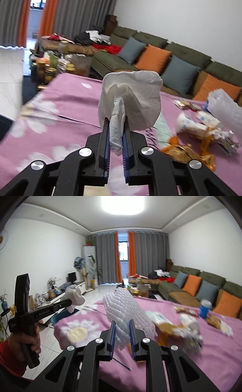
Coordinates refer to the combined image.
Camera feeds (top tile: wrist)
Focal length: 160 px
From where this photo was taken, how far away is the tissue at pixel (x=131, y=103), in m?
0.117 metres

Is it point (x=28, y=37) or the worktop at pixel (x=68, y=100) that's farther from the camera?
Point (x=28, y=37)

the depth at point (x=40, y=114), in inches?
10.3 inches

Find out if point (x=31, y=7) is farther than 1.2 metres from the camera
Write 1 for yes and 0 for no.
1

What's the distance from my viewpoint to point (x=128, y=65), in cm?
204.6 centimetres

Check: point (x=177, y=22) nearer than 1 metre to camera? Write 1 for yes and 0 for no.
0

